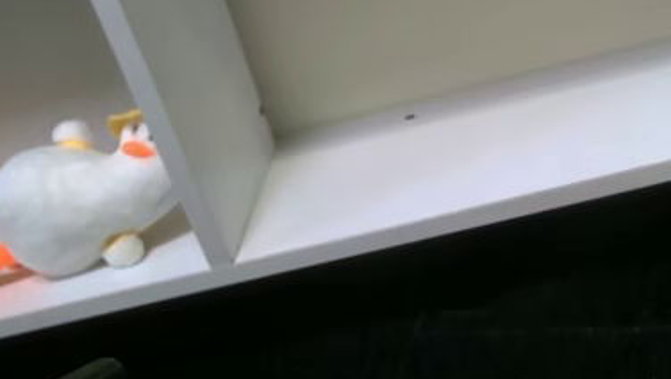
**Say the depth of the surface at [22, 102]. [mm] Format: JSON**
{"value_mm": 467}

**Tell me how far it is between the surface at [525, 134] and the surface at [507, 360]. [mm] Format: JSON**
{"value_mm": 143}

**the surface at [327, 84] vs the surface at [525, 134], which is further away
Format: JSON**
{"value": "surface at [327, 84]"}

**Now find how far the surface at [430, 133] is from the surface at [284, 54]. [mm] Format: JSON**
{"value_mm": 138}

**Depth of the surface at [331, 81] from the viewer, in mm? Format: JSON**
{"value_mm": 483}

